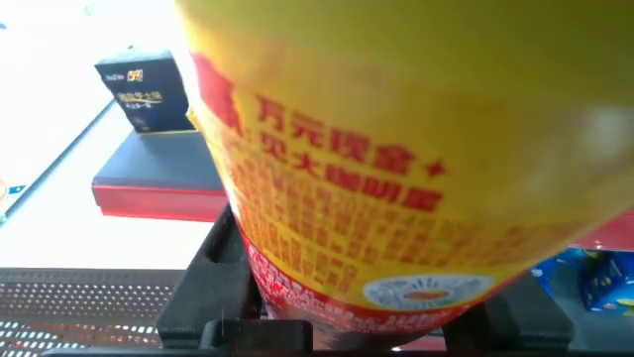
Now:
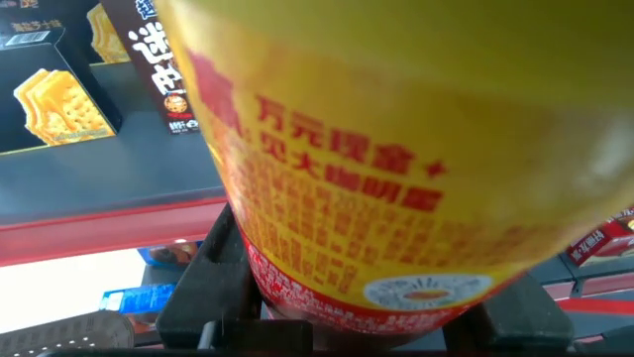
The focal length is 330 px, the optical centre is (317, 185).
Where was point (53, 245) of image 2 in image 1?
[190, 210]
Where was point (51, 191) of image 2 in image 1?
[194, 168]
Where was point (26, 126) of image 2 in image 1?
[185, 114]
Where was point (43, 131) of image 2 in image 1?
[195, 120]
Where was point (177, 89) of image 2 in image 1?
hidden
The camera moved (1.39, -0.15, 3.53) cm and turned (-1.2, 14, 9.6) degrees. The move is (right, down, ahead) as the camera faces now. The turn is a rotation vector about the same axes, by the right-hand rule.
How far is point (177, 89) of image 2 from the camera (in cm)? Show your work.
In image 1: hidden, so can't triangulate
Depth ≈ 30.2 cm
